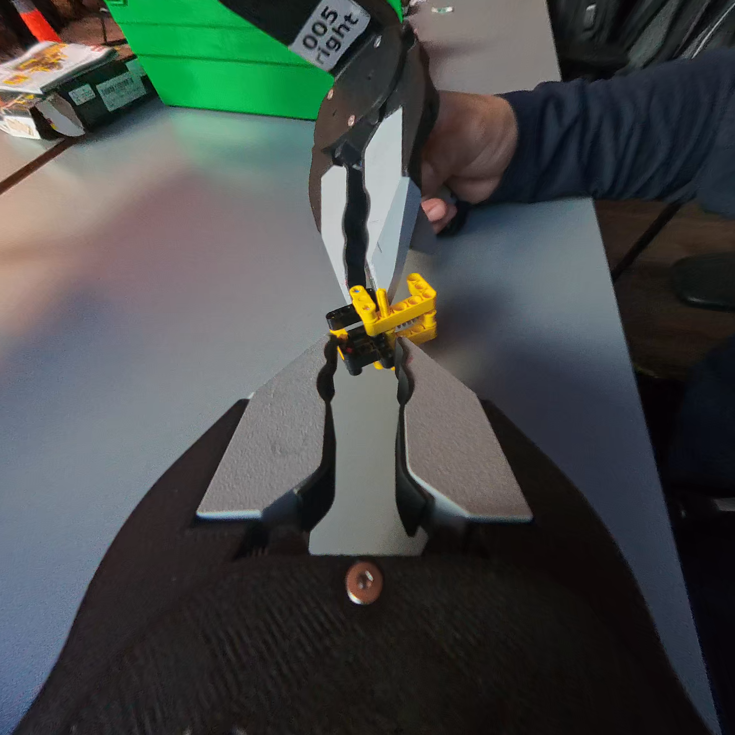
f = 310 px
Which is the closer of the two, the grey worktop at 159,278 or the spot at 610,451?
The spot at 610,451.
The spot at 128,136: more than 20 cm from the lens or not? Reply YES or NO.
YES.
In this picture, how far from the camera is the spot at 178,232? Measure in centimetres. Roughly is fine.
28 cm.
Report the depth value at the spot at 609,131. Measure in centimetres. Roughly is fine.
24 cm.
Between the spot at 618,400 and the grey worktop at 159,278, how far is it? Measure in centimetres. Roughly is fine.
34 cm.
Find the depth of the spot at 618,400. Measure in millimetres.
183 mm.
